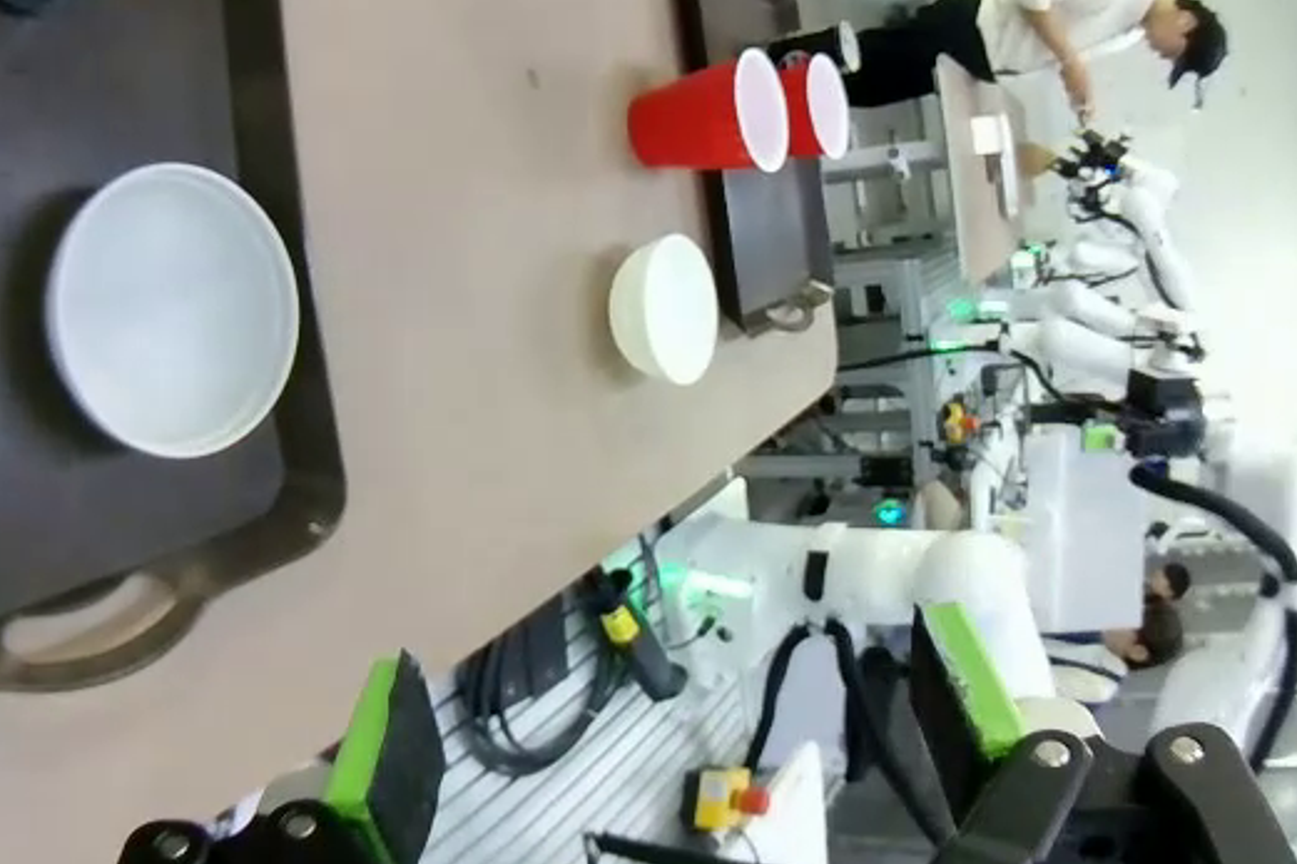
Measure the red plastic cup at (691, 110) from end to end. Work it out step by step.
Actual size ~ 13.0 cm
Edges: (631, 110), (785, 110)
Size in the image = 785 - 631 = 154 px
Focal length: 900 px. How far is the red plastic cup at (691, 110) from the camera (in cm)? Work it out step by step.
Distance from the camera = focal length * actual size / size in the image = 900 * 13.0 / 154 = 76.0 cm
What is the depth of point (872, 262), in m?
2.879
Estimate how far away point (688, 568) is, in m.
1.034
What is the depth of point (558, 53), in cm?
66.4
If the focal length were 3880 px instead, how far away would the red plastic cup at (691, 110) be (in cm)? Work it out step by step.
Distance from the camera = focal length * actual size / size in the image = 3880 * 13.0 / 154 = 327.5 cm
